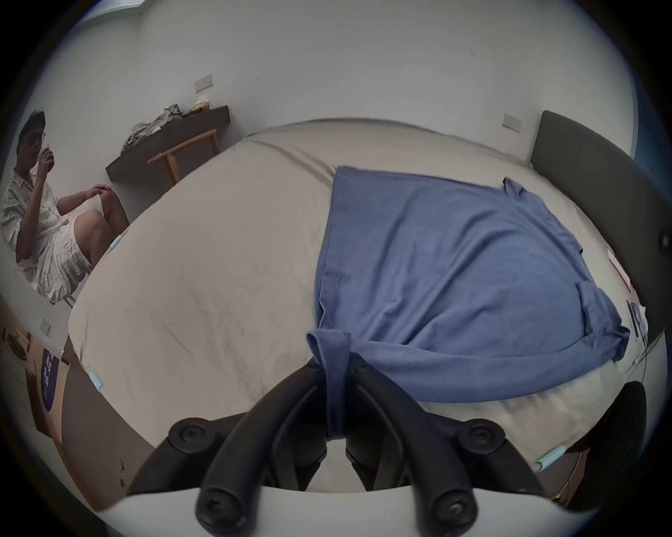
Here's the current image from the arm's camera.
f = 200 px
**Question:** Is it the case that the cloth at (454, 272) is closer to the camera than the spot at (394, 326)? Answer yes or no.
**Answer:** No.

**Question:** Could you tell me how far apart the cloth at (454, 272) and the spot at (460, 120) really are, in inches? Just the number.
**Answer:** 53.7

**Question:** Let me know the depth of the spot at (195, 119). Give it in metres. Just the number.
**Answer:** 0.740

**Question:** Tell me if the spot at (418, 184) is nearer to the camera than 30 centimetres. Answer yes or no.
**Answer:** No.

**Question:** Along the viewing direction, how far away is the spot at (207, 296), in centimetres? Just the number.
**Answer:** 21.7

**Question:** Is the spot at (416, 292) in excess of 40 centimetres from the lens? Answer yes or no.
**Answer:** No.

